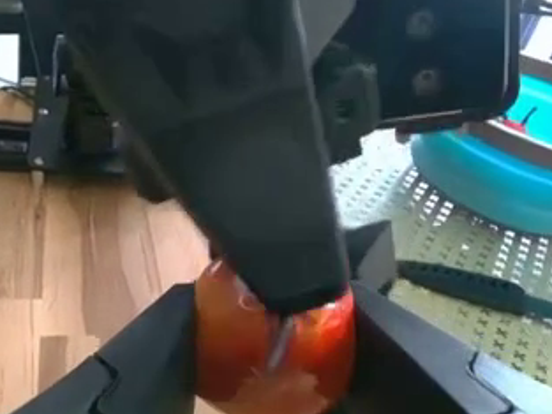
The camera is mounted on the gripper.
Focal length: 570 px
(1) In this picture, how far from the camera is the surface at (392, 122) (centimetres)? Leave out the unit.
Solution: 18.6
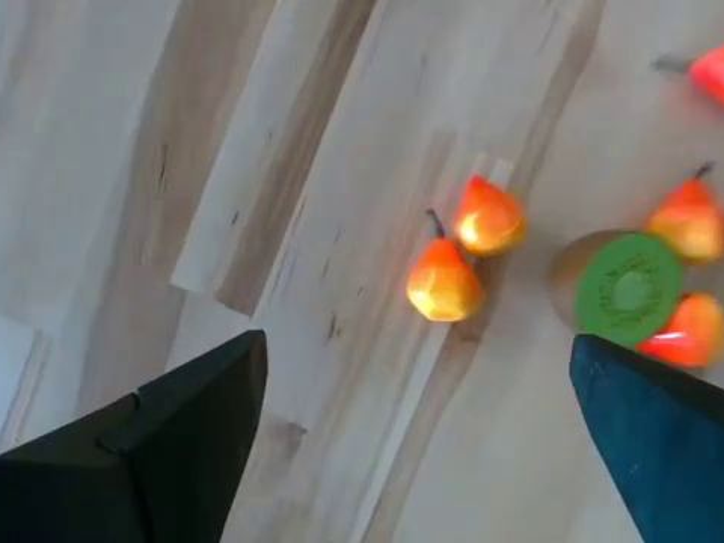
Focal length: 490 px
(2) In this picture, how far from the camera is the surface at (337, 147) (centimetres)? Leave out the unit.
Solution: 22.7
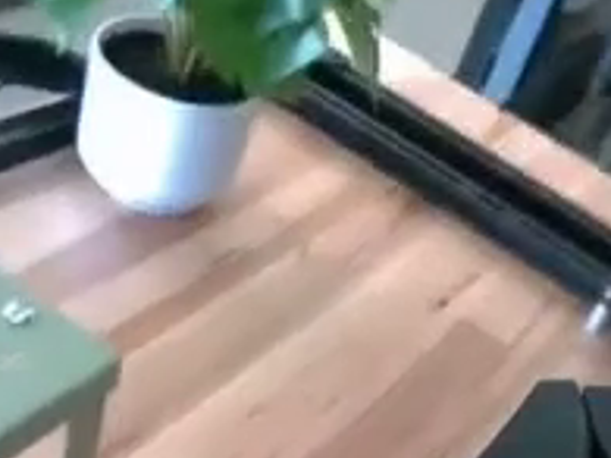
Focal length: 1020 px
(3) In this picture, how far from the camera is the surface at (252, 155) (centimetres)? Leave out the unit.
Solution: 69.5
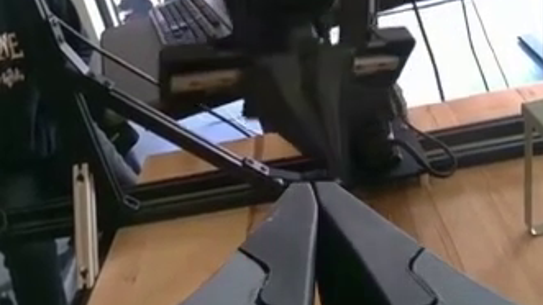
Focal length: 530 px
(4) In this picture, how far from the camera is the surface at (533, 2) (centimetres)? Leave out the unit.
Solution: 327.1
